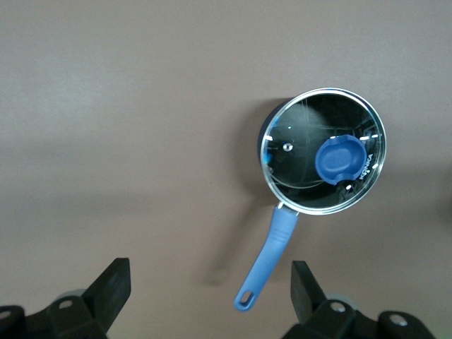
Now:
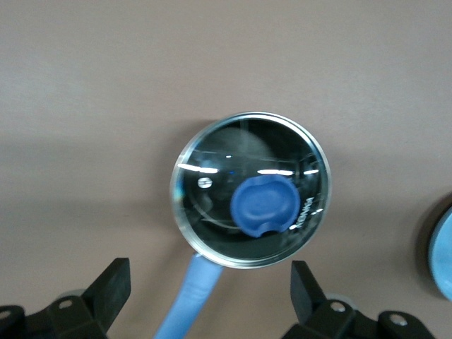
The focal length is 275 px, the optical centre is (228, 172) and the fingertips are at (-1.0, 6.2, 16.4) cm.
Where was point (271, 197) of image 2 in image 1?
[344, 153]
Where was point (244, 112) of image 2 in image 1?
[311, 89]
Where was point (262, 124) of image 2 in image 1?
[325, 98]
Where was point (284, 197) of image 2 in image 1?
[355, 152]
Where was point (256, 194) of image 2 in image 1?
[333, 152]
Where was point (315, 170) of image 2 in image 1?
[367, 135]
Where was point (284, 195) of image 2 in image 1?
[355, 151]
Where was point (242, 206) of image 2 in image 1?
[322, 162]
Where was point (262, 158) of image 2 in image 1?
[323, 126]
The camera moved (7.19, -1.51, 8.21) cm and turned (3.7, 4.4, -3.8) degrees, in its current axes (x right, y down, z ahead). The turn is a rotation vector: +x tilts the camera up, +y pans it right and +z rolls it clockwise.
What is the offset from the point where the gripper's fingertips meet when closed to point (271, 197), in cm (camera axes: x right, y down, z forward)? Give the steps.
In image 1: (344, 153)
Lens distortion: small
Corrected for the turn = (344, 153) rotated by (-3.7, -4.4, 3.8) degrees = (320, 178)
Shift in x = 320 - 271 = 49 px
Pixels from centre = 320 - 228 = 92 px
Depth = (focal length * move right - pixels from centre * move ahead) / shift = (275 * 7.19 - 92 * 8.21) / 49 = (1977.25 - 755.32) / 49 = 1221.93 / 49 = 24.9 cm
Right of the camera = (x - centre x) * depth / focal length = (271 - 228) * 24.9 / 275 = 3.9 cm
Down from the camera = (y - centre y) * depth / focal length = (197 - 172) * 24.9 / 275 = 2.3 cm
Offset = (right, down, depth) - fingertips = (3.9, 2.3, 24.9) - (-1.0, 6.2, 16.4) = (4.9, -3.9, 8.5) cm
Would the fingertips close on that exact spot? no
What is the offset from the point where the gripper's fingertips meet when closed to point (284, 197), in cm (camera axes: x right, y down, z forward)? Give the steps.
In image 1: (355, 152)
Lens distortion: small
Corrected for the turn = (355, 152) rotated by (-3.7, -4.4, 3.8) degrees = (330, 178)
Shift in x = 330 - 284 = 46 px
Pixels from centre = 330 - 228 = 102 px
Depth = (focal length * move right - pixels from centre * move ahead) / shift = (275 * 7.19 - 102 * 8.21) / 46 = (1977.25 - 837.42) / 46 = 1139.83 / 46 = 24.8 cm
Right of the camera = (x - centre x) * depth / focal length = (284 - 228) * 24.8 / 275 = 5.1 cm
Down from the camera = (y - centre y) * depth / focal length = (197 - 172) * 24.8 / 275 = 2.3 cm
Offset = (right, down, depth) - fingertips = (5.1, 2.3, 24.8) - (-1.0, 6.2, 16.4) = (6.1, -3.9, 8.4) cm
Would the fingertips close on that exact spot? no
